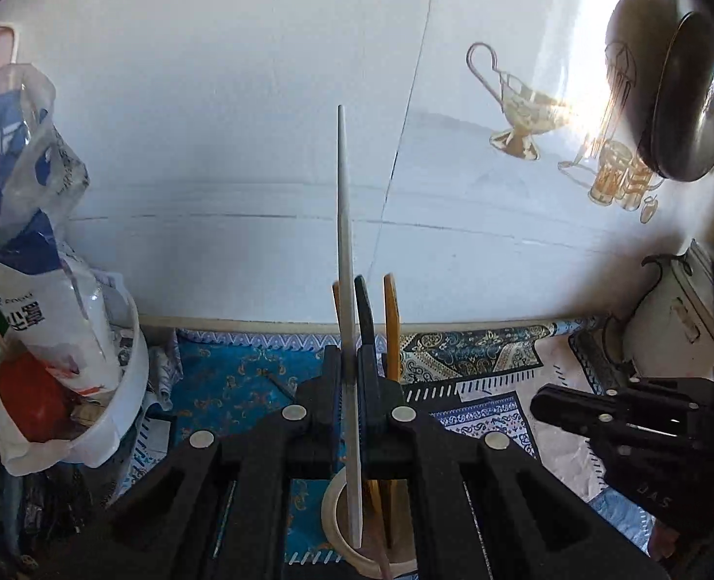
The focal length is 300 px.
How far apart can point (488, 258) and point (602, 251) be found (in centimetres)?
19.9

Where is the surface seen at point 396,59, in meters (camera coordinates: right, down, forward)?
(0.027, -0.148, 0.151)

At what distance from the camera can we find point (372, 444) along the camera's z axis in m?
0.073

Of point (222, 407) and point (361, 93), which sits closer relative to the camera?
point (361, 93)

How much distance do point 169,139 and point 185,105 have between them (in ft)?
0.096

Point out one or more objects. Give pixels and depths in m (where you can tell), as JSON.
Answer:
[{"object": "white cup", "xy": [333, 512], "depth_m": 0.152}, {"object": "grey chopstick", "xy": [348, 238]}, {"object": "dark pan", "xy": [692, 97]}, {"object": "white bowl", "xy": [126, 404], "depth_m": 0.173}]

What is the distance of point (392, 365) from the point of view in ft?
0.556

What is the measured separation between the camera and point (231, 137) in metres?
0.175

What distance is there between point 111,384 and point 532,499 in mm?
253

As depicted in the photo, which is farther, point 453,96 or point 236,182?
point 236,182

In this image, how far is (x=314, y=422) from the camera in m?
0.079

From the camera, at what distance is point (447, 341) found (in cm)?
32.3

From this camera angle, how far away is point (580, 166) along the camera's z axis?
214 mm

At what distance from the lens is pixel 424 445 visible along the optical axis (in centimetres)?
6.9

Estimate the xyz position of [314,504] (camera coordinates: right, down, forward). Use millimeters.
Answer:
(-37, 197, 223)

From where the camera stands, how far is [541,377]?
1.192 ft

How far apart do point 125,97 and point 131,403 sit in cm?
23.6
